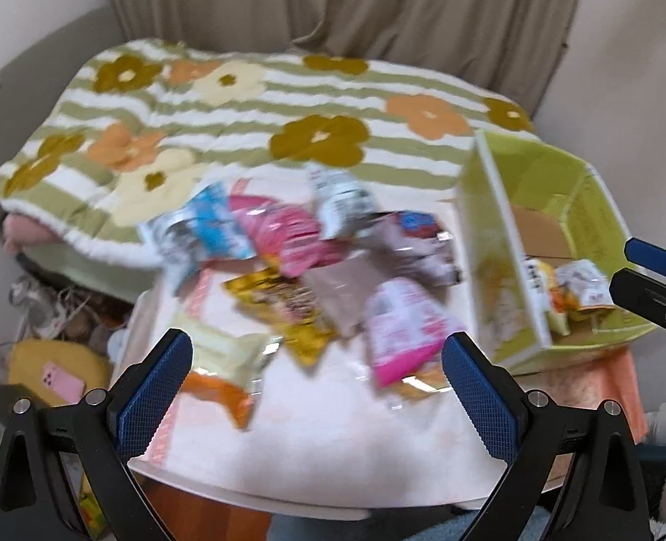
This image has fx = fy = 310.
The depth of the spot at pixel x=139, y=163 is twenty-six inches.
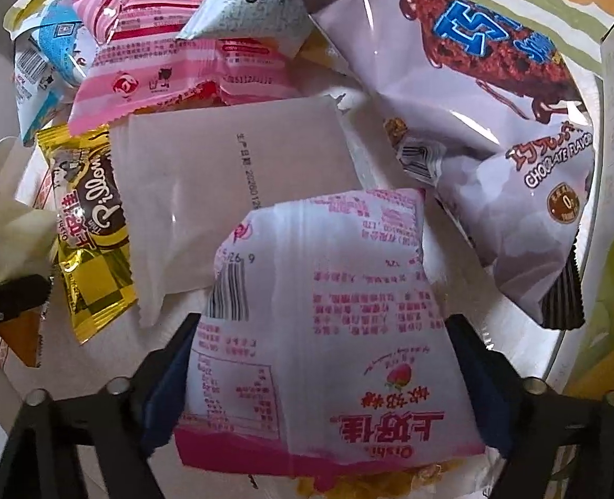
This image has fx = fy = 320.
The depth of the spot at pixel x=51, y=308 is six inches.
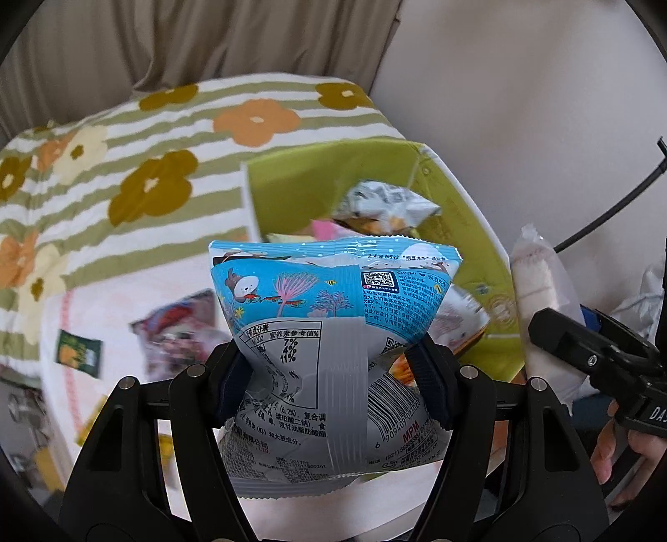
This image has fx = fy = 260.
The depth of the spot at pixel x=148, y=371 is seven inches.
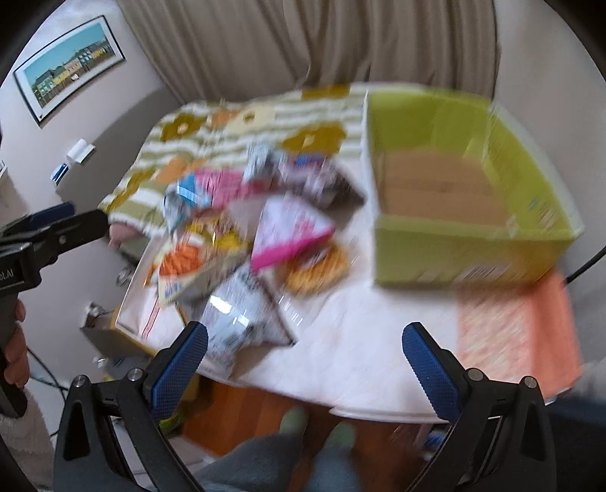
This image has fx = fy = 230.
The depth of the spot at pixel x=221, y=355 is nine inches.
